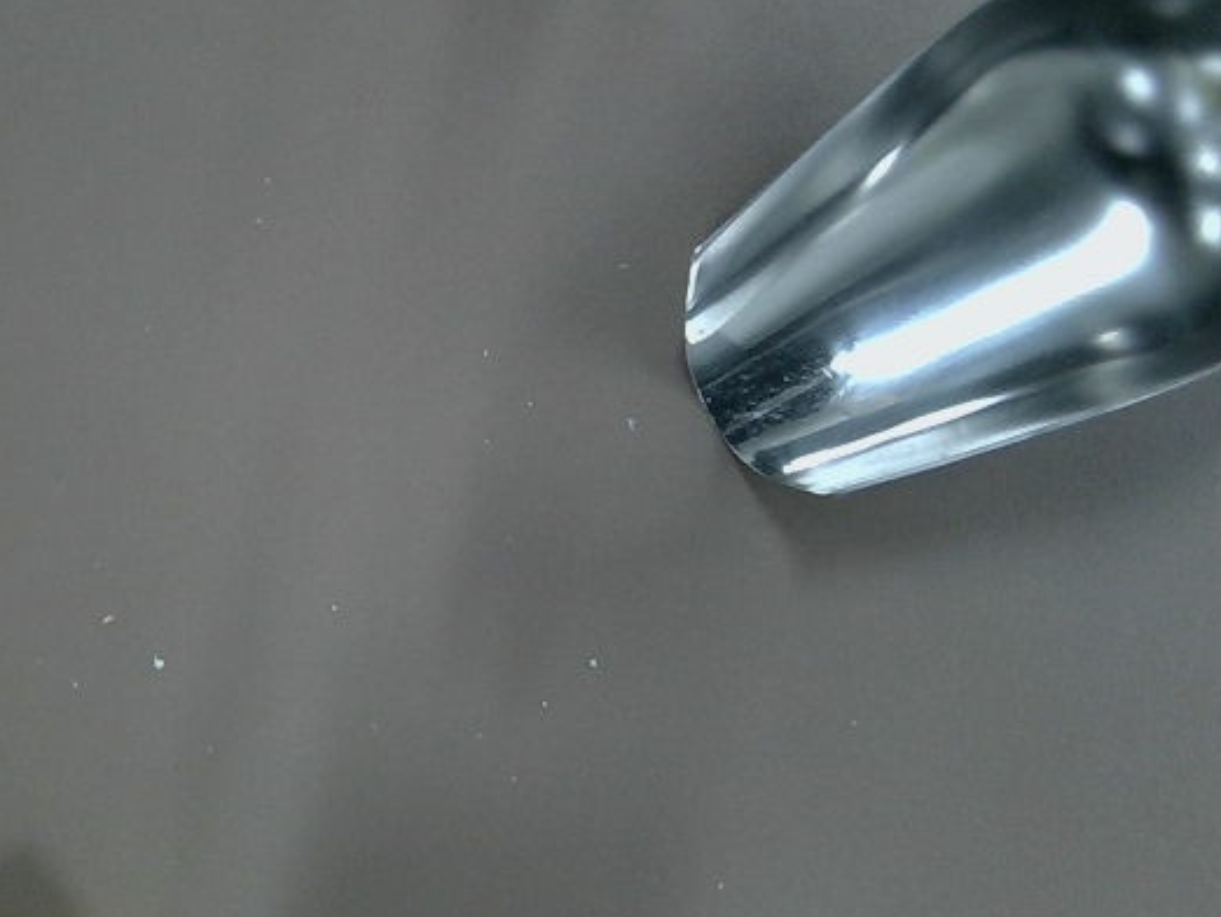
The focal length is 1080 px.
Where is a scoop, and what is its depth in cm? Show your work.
Position in the image: (1002, 256)
Edge pixels: (929, 47), (1050, 428)
Size in the image = sqrt((1050 - 929)^2 + (428 - 47)^2) = 400 px
True size: about 9.2 cm
Depth = focal length * true size / size in the image = 1080 * 9.2 / 400 = 24.8 cm
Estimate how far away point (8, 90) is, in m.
0.327
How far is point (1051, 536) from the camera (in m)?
0.261
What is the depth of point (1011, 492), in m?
0.264
